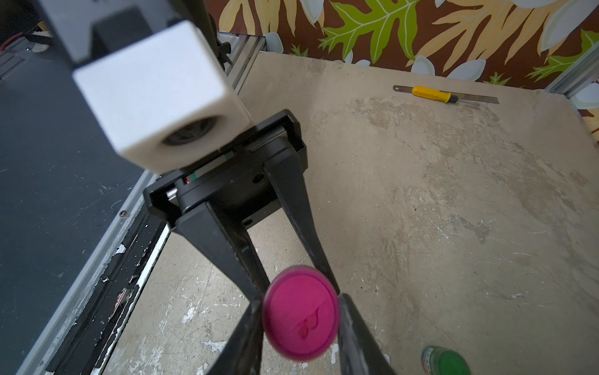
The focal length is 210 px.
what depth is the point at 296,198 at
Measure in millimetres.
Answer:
119 millimetres
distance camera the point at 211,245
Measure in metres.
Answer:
0.111 metres
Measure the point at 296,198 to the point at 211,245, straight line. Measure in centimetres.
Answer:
5.1 centimetres
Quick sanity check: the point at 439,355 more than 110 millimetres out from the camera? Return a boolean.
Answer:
true
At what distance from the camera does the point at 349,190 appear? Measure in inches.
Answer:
13.7 inches
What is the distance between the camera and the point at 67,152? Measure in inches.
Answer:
14.7 inches
